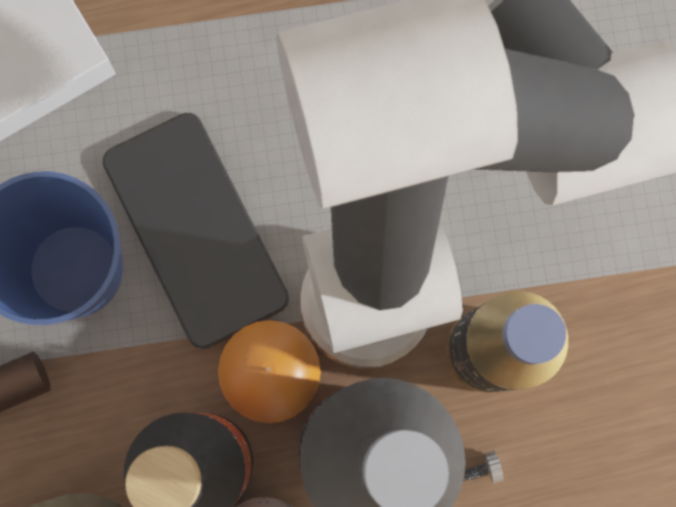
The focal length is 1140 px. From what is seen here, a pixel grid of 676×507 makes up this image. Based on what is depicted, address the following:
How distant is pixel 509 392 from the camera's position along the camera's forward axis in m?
0.718

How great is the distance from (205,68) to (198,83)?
0.011m

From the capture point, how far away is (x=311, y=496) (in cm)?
51.9

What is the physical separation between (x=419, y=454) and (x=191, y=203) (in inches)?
13.61

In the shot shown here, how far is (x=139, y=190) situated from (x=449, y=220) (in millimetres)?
198

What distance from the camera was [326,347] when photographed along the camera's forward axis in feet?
2.245

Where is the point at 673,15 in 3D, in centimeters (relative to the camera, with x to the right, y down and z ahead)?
(22.1, -15.7, 75.7)

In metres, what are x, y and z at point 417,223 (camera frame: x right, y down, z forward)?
(0.031, -0.012, 0.449)

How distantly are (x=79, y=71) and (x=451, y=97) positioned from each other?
0.400 m

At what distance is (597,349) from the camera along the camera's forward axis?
72.4 cm

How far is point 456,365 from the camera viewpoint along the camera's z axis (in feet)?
2.262

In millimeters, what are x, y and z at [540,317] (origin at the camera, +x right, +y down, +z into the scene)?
(102, 32, 576)

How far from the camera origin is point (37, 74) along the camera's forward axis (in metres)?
0.704

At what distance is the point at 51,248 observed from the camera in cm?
71.6

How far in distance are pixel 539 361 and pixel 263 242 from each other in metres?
0.217

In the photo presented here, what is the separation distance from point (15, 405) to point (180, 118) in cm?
20.7

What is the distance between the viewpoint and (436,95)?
14.19 inches

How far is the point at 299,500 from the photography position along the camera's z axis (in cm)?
70.3
